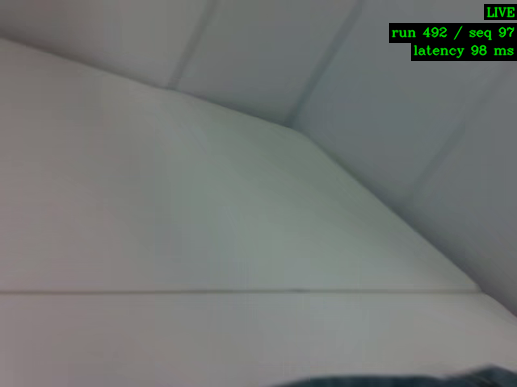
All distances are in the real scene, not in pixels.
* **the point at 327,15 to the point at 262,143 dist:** 32.2 cm
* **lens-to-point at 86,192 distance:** 49.6 cm
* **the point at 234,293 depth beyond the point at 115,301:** 9.1 cm
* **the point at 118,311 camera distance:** 37.4 cm
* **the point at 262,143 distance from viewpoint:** 97.8 cm
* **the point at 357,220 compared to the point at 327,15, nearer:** The point at 357,220
